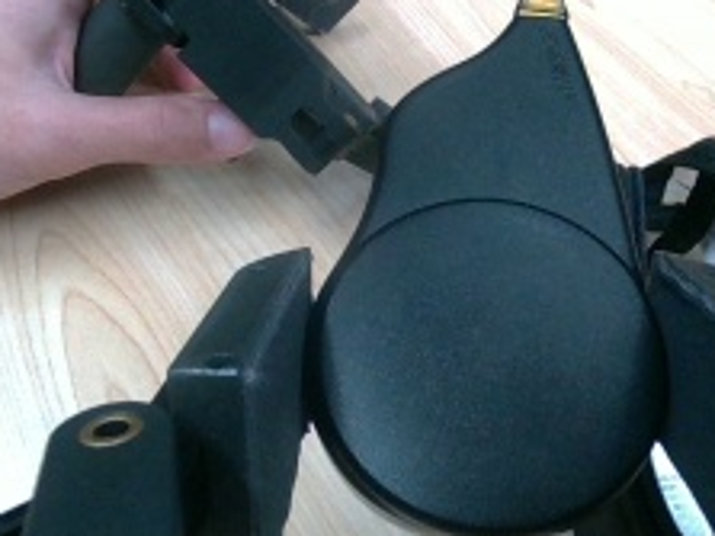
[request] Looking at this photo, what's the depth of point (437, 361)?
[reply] 9 cm.
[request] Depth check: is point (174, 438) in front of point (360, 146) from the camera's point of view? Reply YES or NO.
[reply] YES.
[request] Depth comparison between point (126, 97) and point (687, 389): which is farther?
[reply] Point (126, 97).
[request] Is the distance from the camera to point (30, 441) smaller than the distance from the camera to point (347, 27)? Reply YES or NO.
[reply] YES.
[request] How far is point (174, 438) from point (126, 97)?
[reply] 18 cm.
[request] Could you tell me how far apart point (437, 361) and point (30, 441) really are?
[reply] 16 cm.
